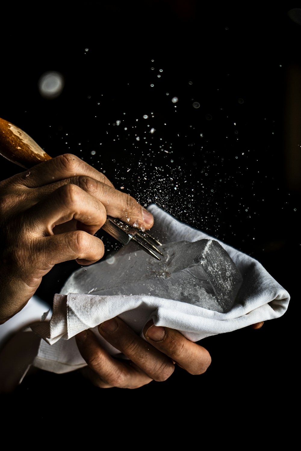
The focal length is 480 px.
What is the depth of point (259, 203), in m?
0.69
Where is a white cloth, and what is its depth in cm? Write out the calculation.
Location: (158, 309)
Edge pixels: (37, 332), (274, 280)
Apparent size = sqrt((274 - 37)**2 + (332 - 280)**2) = 243 px
Physical size ~ 25.0 cm
Distance from the camera = focal length * physical size / apparent size = 480 * 25.0 / 243 = 49.4 cm
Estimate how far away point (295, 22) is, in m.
0.69
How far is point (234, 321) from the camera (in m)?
0.49
